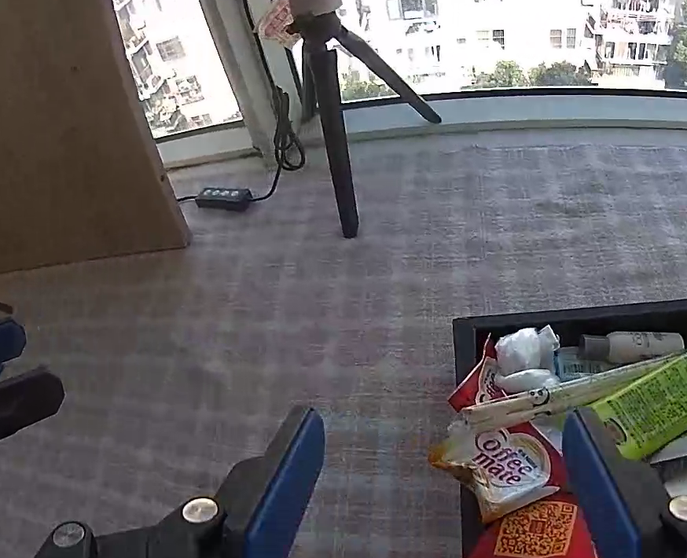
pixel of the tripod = [331, 111]
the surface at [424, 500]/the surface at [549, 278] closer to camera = the surface at [424, 500]
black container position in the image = [645, 308]
